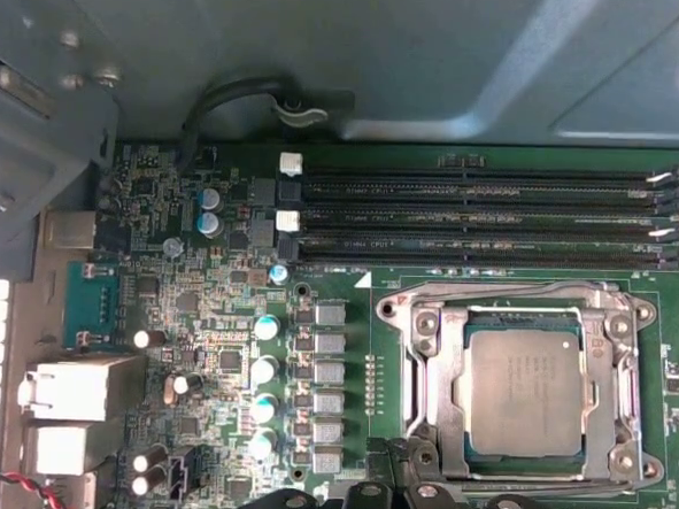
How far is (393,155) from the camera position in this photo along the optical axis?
0.17m

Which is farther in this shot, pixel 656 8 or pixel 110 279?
pixel 110 279

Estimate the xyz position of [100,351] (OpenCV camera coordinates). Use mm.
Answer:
(-88, 36, 167)

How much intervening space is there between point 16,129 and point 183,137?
0.06 metres

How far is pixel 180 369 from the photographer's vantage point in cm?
16.7

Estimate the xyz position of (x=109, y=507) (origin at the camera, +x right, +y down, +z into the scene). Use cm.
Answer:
(-8.2, 9.0, 16.1)

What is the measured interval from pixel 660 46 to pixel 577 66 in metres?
0.02

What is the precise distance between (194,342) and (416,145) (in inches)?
4.41

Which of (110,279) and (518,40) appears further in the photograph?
(110,279)

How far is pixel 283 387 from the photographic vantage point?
0.546ft

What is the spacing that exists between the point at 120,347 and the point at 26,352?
3.2 cm

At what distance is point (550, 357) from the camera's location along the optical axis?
15.9cm

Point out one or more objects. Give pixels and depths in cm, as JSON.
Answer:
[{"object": "cpu cover", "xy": [431, 363], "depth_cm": 16.1}]

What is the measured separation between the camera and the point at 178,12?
4.03 inches

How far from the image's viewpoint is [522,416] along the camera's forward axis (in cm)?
15.7

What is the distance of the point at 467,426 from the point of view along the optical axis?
0.521ft

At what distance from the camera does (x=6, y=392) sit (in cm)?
13.3

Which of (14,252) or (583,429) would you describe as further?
(583,429)
